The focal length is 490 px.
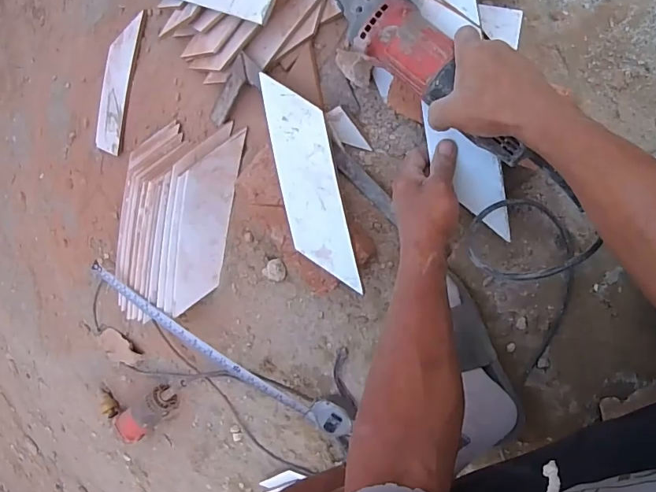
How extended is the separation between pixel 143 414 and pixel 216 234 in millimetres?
435

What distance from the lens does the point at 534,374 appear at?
55.7cm

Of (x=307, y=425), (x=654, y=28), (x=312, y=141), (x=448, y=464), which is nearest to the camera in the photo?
(x=448, y=464)

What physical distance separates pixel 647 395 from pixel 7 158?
1386mm

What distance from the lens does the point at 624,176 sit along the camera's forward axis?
273 mm

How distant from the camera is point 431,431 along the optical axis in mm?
345

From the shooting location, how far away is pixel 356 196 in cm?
59.8

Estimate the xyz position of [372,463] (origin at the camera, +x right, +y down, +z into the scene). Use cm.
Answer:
(2.7, 16.3, 33.8)

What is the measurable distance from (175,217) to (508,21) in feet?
1.668

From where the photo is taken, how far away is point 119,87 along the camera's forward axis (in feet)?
2.483

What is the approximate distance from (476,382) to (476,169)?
0.247 m

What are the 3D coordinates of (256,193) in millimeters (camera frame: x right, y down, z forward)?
(-92, -66, 614)

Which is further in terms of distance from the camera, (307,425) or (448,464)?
(307,425)

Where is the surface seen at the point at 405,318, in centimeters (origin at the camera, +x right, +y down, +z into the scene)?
(6.3, 6.0, 39.5)

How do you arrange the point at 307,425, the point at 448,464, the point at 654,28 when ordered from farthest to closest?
the point at 307,425 → the point at 654,28 → the point at 448,464

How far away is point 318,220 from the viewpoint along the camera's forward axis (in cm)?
56.8

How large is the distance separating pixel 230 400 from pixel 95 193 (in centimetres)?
46.1

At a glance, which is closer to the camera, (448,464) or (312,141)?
(448,464)

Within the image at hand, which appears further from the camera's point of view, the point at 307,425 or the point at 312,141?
the point at 307,425

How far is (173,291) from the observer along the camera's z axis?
0.737m

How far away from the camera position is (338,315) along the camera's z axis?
665mm

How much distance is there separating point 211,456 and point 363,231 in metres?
0.609

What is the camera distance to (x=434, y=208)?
435 mm
